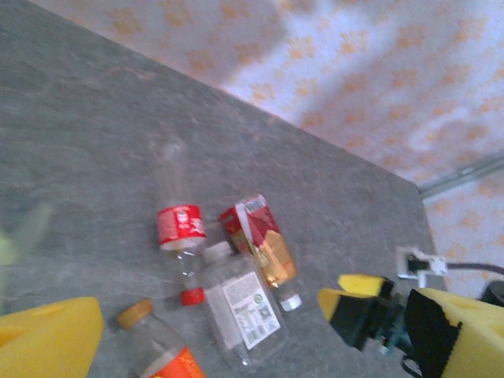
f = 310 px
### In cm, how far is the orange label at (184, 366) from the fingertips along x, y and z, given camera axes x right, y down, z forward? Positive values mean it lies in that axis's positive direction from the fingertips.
(-7.1, 15.9, 24.3)

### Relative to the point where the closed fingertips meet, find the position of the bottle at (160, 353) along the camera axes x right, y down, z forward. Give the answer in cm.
(-9.9, 14.8, 24.8)

